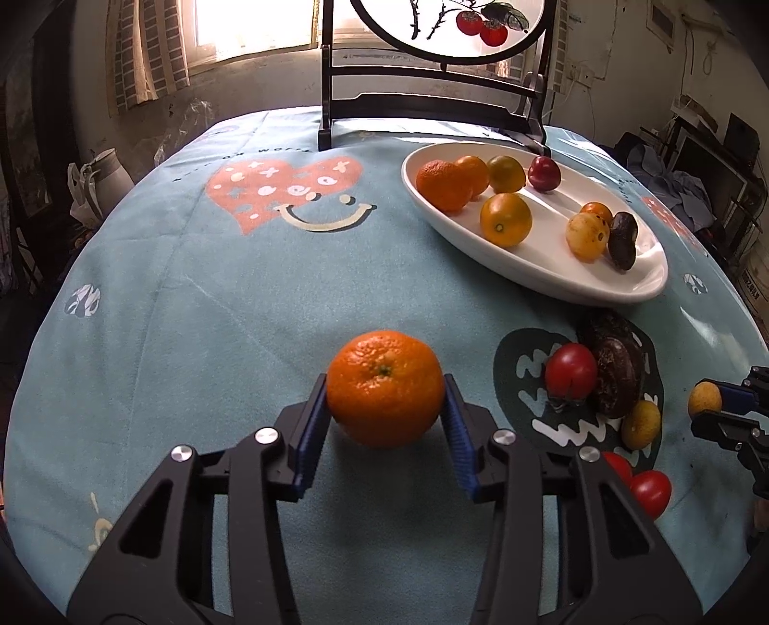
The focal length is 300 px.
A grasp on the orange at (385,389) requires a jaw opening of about 4.2 cm.
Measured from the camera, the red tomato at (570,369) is 12.0 cm away.
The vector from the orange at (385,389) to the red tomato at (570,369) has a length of 9.3 cm.
